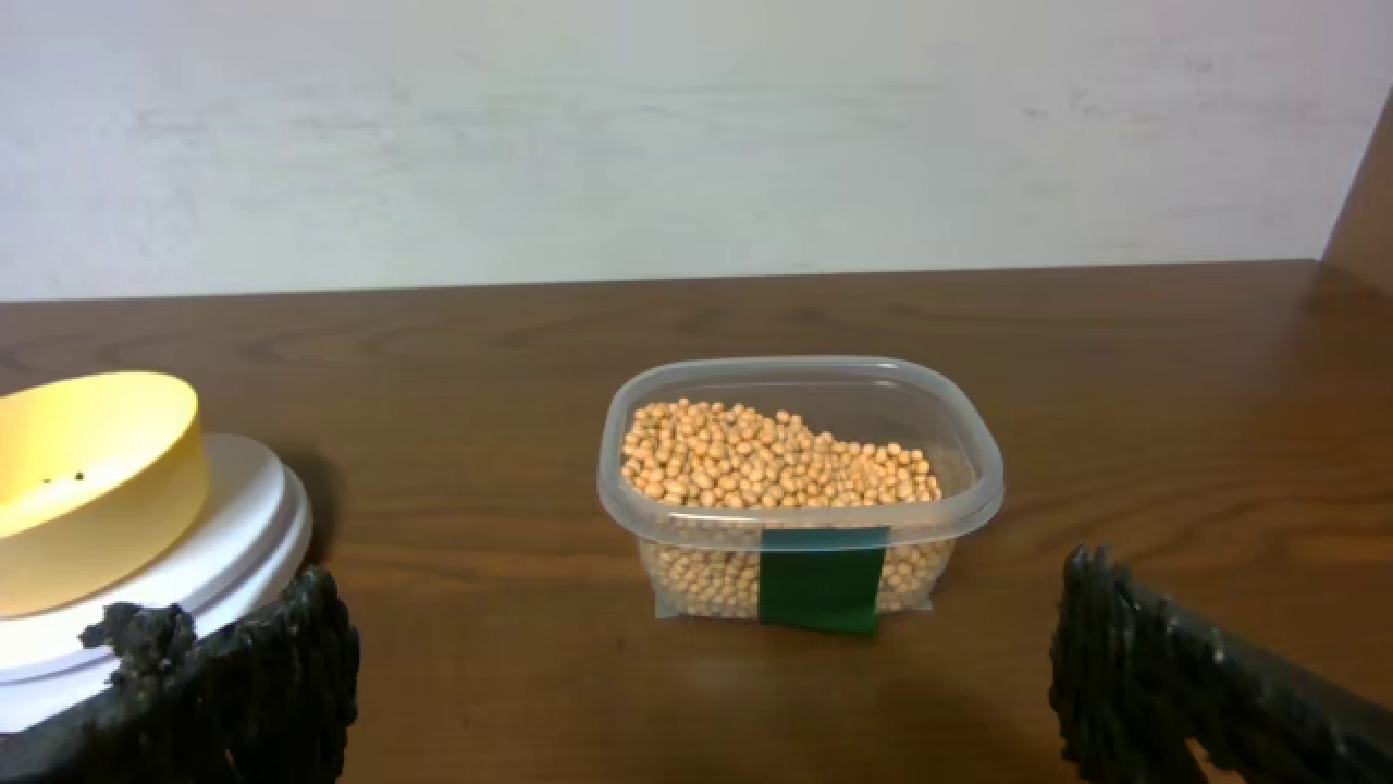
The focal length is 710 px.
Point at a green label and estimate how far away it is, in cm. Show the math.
Position in the image: (819, 584)
Opposite edges: (761, 572), (878, 581)
Span in pixels = √((878 - 761)² + (581 - 572)²) = 117 px
Real span ≈ 4.5 cm
Distance from the camera = focal length · real span / span in pixels = 710 · 4.5 / 117 = 27.3 cm
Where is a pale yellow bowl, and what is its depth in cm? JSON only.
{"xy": [138, 501], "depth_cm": 26.2}
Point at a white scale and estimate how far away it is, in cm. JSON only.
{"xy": [225, 569], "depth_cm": 28.4}
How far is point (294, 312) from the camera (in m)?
0.59
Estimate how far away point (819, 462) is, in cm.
29.5
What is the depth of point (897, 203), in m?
0.57
